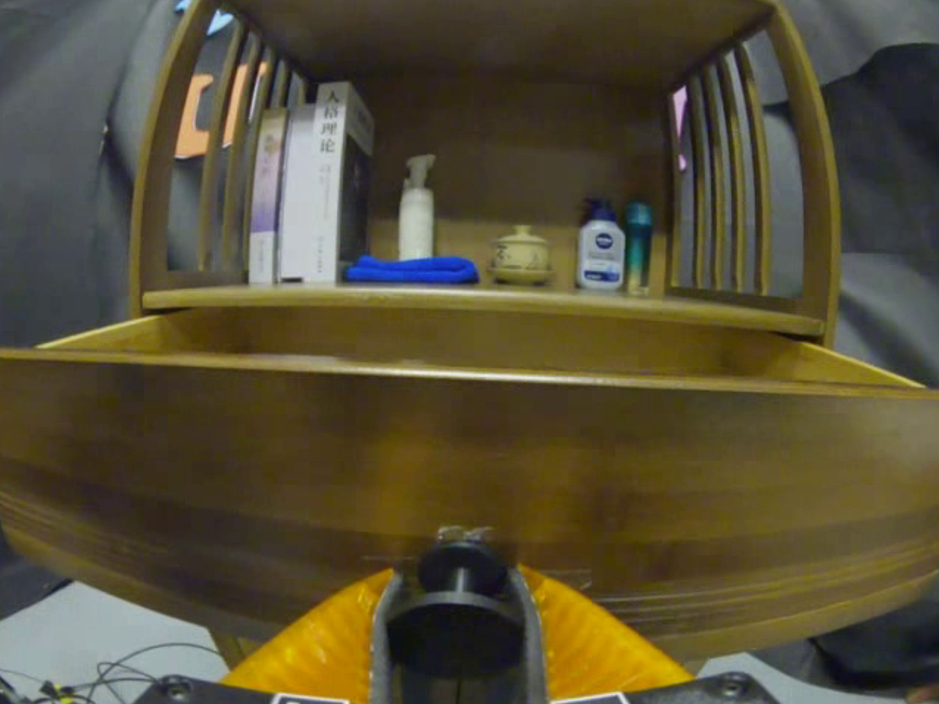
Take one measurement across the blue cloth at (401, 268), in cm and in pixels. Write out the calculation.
Real size ≈ 14.0 cm
Edges: (349, 268), (477, 270)
Apparent size = √((477 − 349)² + (270 − 268)²) = 128 px
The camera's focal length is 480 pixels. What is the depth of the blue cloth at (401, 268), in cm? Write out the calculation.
Depth = focal length × real size ÷ apparent size = 480 × 14.0 ÷ 128 = 52.5 cm
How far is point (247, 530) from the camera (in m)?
0.16
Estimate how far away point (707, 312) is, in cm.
31.0
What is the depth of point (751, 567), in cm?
17.0
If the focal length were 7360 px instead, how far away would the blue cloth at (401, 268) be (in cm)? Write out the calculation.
Depth = focal length × real size ÷ apparent size = 7360 × 14.0 ÷ 128 = 805.0 cm
